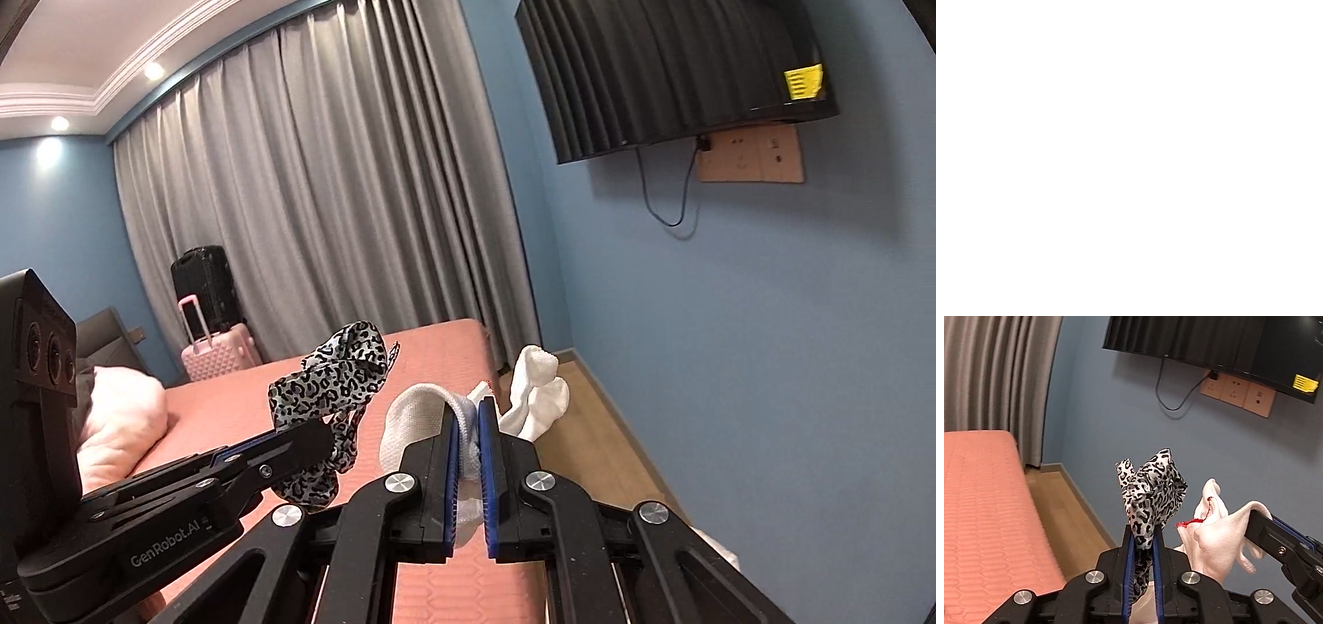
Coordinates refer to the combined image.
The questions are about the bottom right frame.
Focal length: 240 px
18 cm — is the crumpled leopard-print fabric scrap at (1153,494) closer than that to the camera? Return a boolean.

True

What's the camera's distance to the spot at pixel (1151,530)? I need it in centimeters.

Somewhere near 10.5 cm.

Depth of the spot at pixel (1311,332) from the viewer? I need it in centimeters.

31.7 cm.

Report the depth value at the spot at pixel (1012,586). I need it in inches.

Maybe 16.2 in.

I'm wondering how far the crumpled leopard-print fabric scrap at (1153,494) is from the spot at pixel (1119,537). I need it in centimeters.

Approximately 114.4 cm.

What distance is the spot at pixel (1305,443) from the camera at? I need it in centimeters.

Depth: 45.7 cm.

